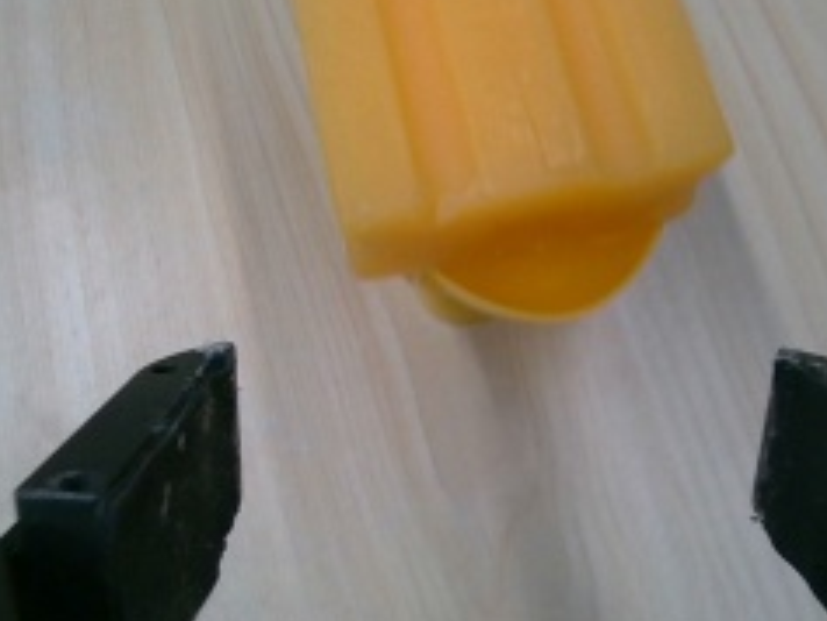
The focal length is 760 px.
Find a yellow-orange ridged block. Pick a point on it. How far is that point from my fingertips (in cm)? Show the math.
Where the fingertips would meet: pixel (484, 378), depth ~ 11.2 cm
Yellow-orange ridged block: pixel (525, 134), depth ~ 13.4 cm
Ahead = object depth - fingertip depth = 13.4 - 11.2 = 2.2 cm
Right of the fingertips ~ 0.9 cm
Down from the fingertips ~ -4.2 cm
Total distance = sqrt(ahead**2 + right**2 + down**2) = sqrt(2.2**2 + 0.9**2 + (-4.2)**2) = 4.8 cm
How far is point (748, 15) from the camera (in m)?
0.24
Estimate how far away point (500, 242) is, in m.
0.15
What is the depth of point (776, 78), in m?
0.23
